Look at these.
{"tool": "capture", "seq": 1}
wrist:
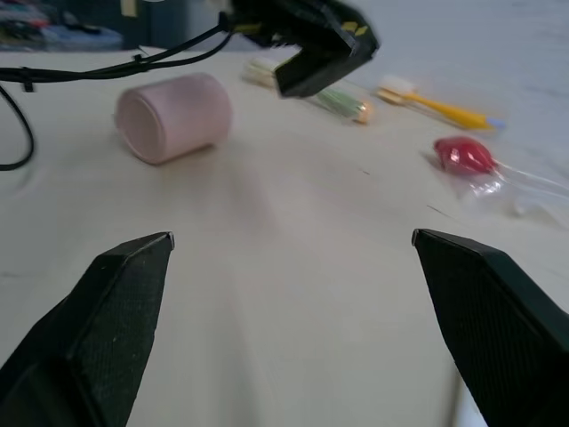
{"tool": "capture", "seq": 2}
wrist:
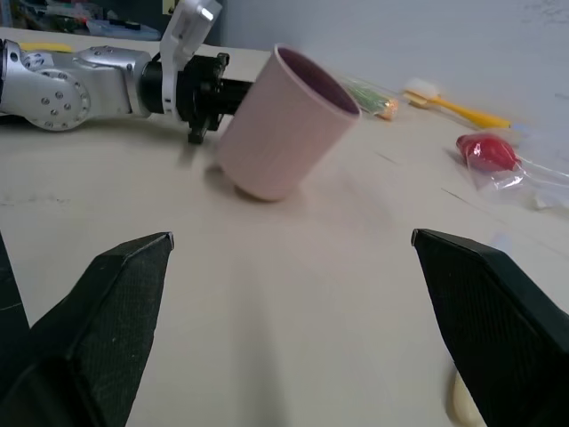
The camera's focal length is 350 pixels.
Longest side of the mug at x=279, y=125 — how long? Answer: 113 millimeters
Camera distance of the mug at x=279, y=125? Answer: 245 millimeters
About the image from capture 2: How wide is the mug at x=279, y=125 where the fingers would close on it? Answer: 72 millimeters
